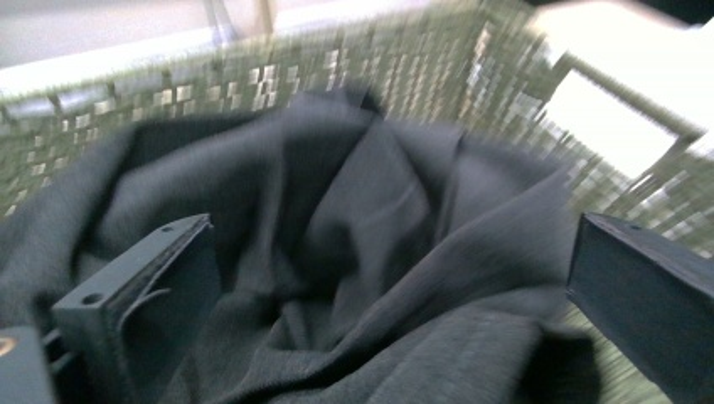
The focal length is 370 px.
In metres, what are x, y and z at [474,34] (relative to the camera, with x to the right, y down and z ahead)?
(0.100, -0.144, 0.311)

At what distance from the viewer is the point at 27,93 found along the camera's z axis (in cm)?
19.3

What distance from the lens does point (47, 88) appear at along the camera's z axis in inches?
7.80

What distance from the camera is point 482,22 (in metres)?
0.30

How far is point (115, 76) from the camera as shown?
212mm

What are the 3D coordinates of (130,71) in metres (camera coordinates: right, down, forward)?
(-0.134, -0.077, 0.215)

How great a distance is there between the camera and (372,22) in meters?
0.27

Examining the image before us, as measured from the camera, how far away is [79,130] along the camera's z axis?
207 mm

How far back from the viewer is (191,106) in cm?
23.1

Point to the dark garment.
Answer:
[354,253]

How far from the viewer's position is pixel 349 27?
261 mm
